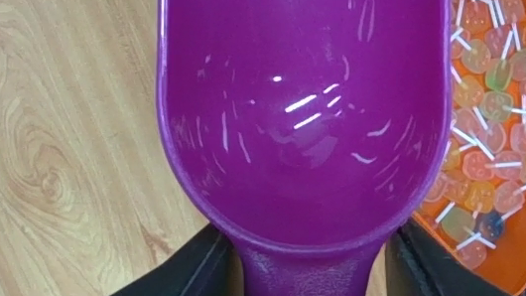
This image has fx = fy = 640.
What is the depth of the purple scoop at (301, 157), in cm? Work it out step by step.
Actual size ≈ 5.4 cm
Edge pixels: (168, 157), (443, 157)
Size in pixels = 443 - 168 = 275 px
Distance = focal length * actual size / size in pixels = 640 * 5.4 / 275 = 12.6 cm
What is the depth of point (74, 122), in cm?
33.8
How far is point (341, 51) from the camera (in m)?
0.139
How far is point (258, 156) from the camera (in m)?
0.135
